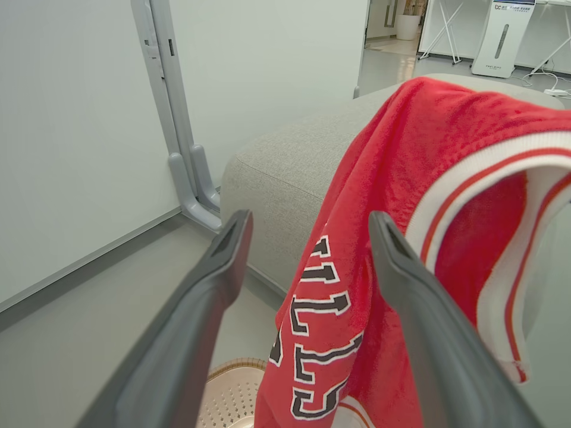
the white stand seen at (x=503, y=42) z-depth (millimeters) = 2632
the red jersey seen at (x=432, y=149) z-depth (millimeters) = 129
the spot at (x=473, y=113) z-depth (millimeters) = 116
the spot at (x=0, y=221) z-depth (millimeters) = 539
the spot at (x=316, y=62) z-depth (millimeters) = 1075
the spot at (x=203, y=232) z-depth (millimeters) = 871
